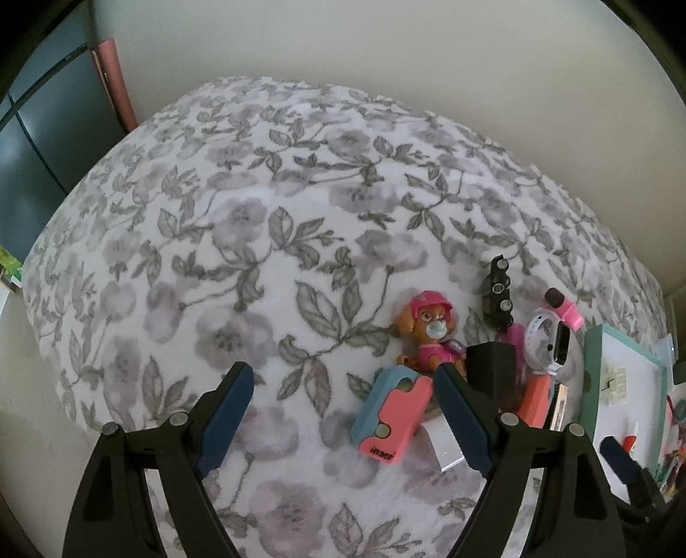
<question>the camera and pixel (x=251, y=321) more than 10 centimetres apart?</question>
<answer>Yes.</answer>
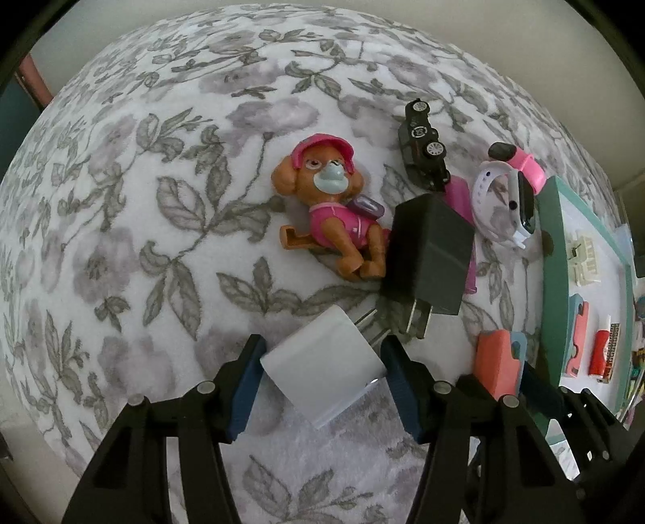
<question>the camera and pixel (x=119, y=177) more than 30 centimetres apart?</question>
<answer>No.</answer>
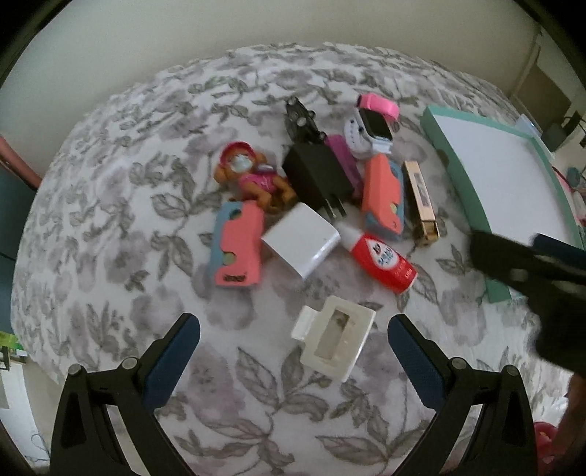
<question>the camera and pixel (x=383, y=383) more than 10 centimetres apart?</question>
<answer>Yes.</answer>
